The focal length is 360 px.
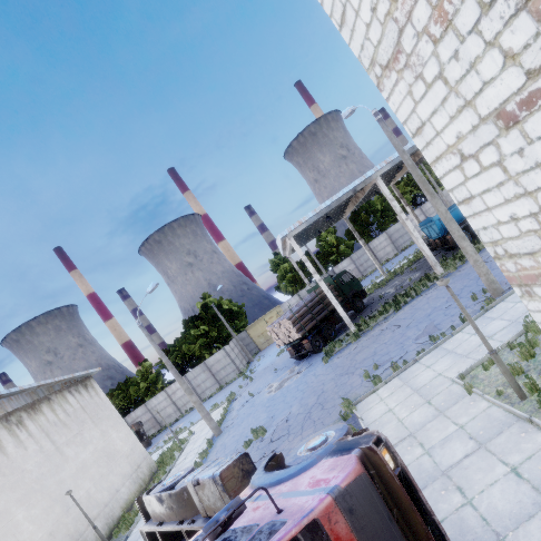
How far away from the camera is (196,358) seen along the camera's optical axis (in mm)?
44538

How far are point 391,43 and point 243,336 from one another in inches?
1843

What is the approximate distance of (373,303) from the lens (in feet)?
94.8

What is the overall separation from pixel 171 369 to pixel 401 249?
3729 cm

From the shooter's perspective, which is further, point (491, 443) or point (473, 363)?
point (473, 363)

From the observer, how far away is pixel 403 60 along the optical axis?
479 centimetres

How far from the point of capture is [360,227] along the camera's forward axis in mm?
50044

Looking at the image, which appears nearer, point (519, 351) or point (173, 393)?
point (519, 351)

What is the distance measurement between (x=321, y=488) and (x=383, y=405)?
859 cm

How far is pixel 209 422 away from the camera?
22.3 metres

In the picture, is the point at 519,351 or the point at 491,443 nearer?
the point at 491,443

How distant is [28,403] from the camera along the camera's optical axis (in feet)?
62.4

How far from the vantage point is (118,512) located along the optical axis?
1897 centimetres

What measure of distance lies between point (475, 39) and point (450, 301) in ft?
50.8

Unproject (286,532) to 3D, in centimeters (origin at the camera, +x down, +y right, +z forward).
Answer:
(267, 17, 343)

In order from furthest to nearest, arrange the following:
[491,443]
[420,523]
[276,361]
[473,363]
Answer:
1. [276,361]
2. [473,363]
3. [491,443]
4. [420,523]

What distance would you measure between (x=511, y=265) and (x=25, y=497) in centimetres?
2011

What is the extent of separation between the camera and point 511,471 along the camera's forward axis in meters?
6.03

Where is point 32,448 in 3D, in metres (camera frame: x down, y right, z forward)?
(8.58, -11.27, 17.44)

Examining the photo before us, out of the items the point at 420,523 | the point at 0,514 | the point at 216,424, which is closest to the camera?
the point at 420,523

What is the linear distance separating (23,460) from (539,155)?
21565 millimetres

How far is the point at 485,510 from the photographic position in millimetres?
5665

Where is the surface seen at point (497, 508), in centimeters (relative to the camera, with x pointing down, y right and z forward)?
(411, 392, 556)
